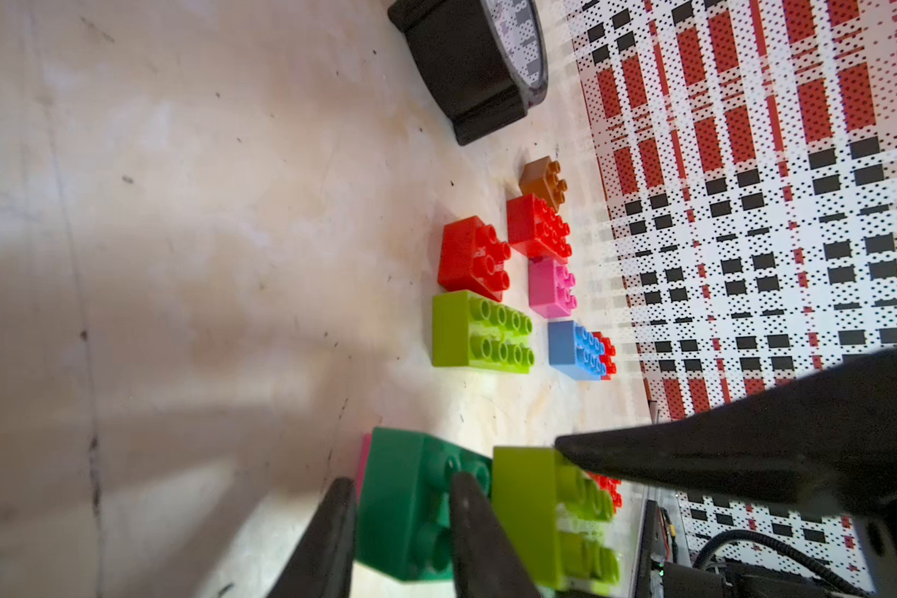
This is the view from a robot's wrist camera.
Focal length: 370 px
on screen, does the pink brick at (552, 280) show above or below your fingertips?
Above
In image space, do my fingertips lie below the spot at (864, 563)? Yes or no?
No
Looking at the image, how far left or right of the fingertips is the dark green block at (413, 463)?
Right 0.4 centimeters
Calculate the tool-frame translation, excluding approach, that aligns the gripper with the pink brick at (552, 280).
Right 10.8 centimeters / down 2.7 centimeters
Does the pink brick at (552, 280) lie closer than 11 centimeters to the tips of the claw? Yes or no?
No
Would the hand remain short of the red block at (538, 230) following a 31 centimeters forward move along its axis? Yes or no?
No
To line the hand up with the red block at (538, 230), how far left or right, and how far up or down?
Right 9.2 centimeters / up 0.8 centimeters
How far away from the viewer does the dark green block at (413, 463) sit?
9.5 centimeters
